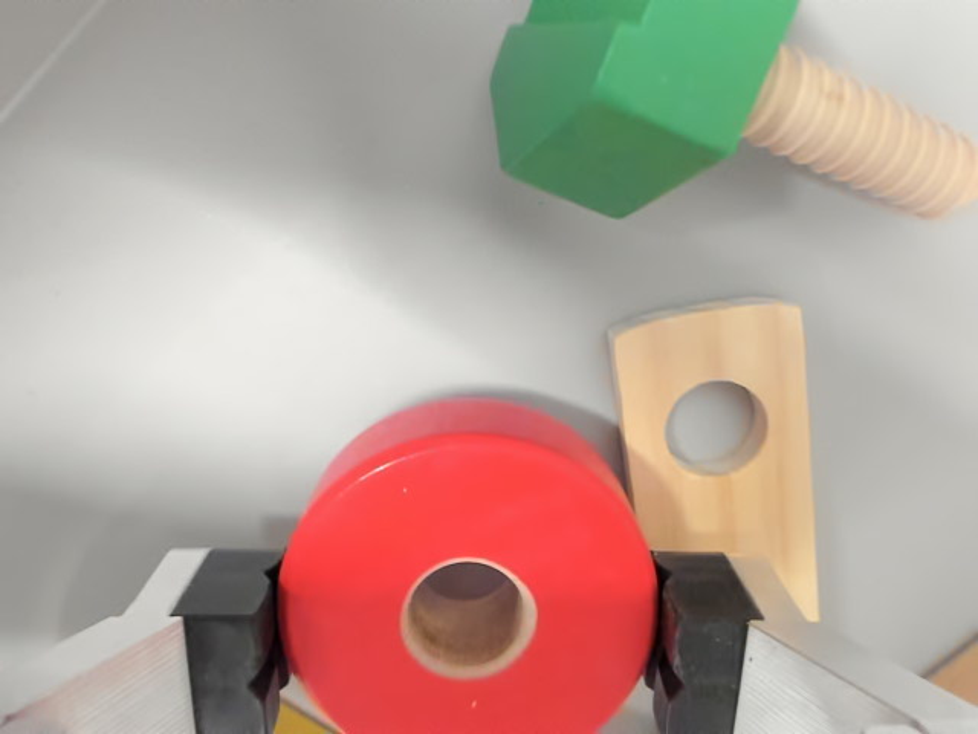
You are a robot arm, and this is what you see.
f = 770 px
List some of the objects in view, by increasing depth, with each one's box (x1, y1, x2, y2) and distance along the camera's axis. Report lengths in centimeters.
1. green wooden bolt: [492, 0, 978, 217]; 6.8 cm
2. wooden block with hole: [610, 300, 819, 619]; 11.1 cm

